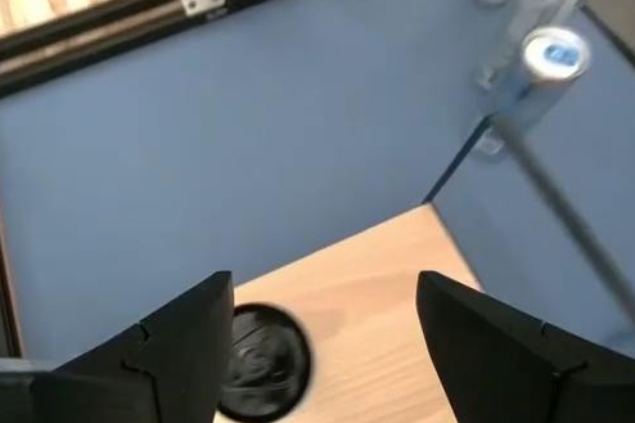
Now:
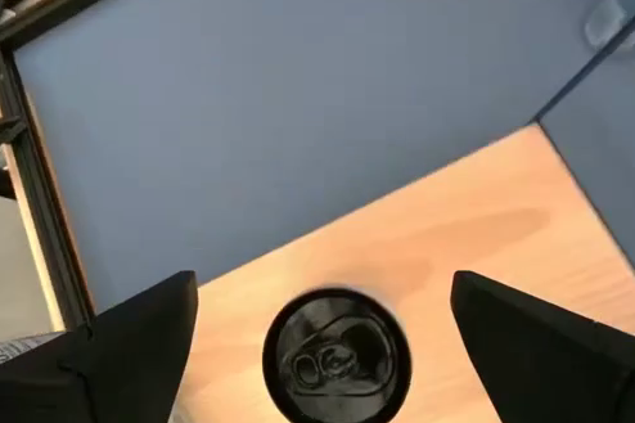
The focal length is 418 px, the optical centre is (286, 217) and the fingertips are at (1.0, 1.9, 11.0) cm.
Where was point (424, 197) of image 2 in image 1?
[342, 257]
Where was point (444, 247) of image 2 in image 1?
[354, 300]
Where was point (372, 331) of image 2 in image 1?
[287, 344]
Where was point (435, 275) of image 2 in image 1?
[347, 323]
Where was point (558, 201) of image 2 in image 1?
[444, 265]
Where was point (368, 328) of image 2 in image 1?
[284, 342]
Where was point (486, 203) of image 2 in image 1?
[389, 265]
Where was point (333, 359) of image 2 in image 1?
[253, 359]
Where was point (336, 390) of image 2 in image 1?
[251, 384]
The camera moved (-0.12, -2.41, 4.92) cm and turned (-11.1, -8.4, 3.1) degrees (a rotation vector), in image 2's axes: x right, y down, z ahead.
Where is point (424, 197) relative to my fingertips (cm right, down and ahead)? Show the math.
Match in image 1: (342, 257)
Lens distortion: small
With the camera's turn undone = (342, 257) rotated by (11.1, 8.4, -3.1) degrees = (406, 171)
Parallax in y = 171 - 197 = -26 px
Pixels from centre = 171 - 217 = -46 px
Depth = (focal length × move down - pixels from centre × move ahead) / parallax = (418 × (-2.41) - (-46) × 4.92) / (-26) = (-1007.38 - (-226.32)) / (-26) = -781.06 / (-26) = 30.0 cm
Right of the camera = (x - centre x) × depth / focal length = (424 - 286) × 30.0 / 418 = 9.9 cm
Down from the camera = (y - centre y) × depth / focal length = (197 - 217) × 30.0 / 418 = -1.4 cm
Offset = (right, down, depth) - fingertips = (9.9, -1.4, 30.0) - (1.0, 1.9, 11.0) = (8.9, -3.3, 19.0) cm
If I closed now, would that point be between the fingertips? no
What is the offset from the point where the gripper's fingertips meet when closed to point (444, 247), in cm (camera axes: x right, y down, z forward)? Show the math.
Match in image 1: (354, 300)
Lens distortion: small
With the camera's turn undone = (354, 300) rotated by (11.1, 8.4, -3.1) degrees = (419, 214)
Parallax in y = 214 - 247 = -33 px
Pixels from centre = 214 - 217 = -3 px
Depth = (focal length × move down - pixels from centre × move ahead) / parallax = (418 × (-2.41) - (-3) × 4.92) / (-33) = (-1007.38 - (-14.76)) / (-33) = -992.62 / (-33) = 30.1 cm
Right of the camera = (x - centre x) × depth / focal length = (444 - 286) × 30.1 / 418 = 11.4 cm
Down from the camera = (y - centre y) × depth / focal length = (247 - 217) × 30.1 / 418 = 2.2 cm
Offset = (right, down, depth) - fingertips = (11.4, 2.2, 30.1) - (1.0, 1.9, 11.0) = (10.4, 0.3, 19.1) cm
If I closed now, would that point be between the fingertips? no
